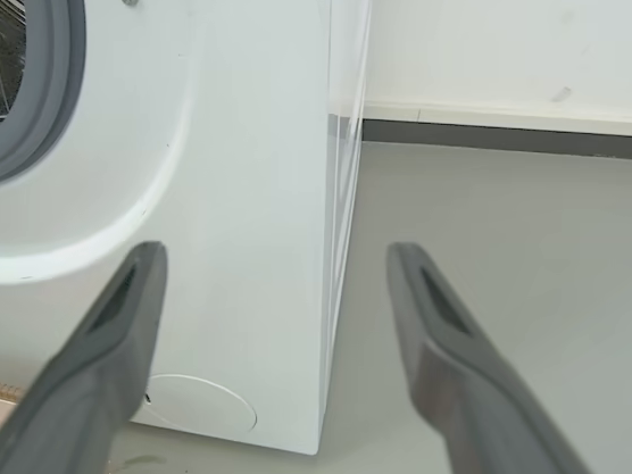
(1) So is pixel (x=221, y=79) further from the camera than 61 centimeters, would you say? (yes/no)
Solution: No
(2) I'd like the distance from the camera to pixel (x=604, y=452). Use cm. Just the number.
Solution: 58.7
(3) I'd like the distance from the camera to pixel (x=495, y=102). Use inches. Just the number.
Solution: 36.2
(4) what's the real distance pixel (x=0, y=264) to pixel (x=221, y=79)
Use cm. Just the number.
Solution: 27.6
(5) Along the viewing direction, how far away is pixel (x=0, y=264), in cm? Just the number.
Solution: 42.7
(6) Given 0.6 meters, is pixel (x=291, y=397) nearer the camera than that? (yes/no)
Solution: Yes
